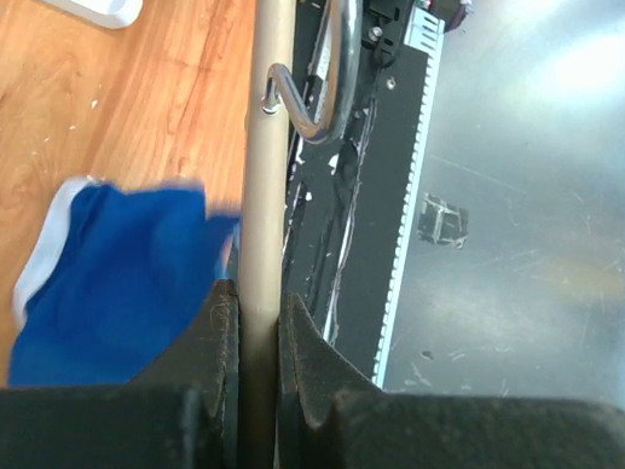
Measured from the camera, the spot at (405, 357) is 480 millimeters away.
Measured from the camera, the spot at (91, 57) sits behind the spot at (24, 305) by 53 millimeters.
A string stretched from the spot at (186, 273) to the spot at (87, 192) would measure 95 millimeters.
